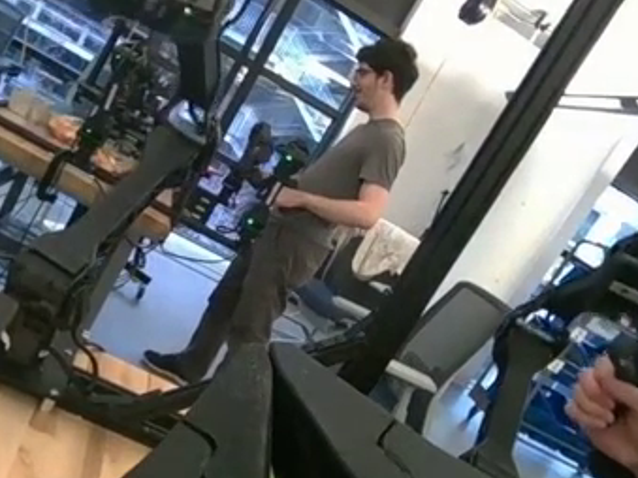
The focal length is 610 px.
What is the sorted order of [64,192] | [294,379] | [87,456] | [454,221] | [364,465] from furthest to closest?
[64,192] > [454,221] > [87,456] > [294,379] > [364,465]

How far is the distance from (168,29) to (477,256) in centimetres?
408.0

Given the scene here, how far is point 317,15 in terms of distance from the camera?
4569 mm

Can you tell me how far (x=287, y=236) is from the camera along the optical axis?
2346 mm

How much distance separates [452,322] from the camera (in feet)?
8.612

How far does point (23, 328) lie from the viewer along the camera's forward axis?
63.7 centimetres

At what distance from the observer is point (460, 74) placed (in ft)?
15.457

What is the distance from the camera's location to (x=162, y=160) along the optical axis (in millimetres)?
767

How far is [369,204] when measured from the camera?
7.689ft

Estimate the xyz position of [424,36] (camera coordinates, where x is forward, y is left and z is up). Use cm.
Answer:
(464.3, -73.2, 145.7)

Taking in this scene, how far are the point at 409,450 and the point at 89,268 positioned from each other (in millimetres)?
643

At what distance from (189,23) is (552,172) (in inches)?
166.42

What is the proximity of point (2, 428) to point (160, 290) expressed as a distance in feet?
10.822

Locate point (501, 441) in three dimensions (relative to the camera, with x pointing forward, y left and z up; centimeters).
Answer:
(82.5, -23.2, -26.3)

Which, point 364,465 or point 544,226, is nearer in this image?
point 364,465

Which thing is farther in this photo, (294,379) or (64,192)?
(64,192)

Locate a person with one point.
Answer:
(309, 204)

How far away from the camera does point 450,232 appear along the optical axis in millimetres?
704
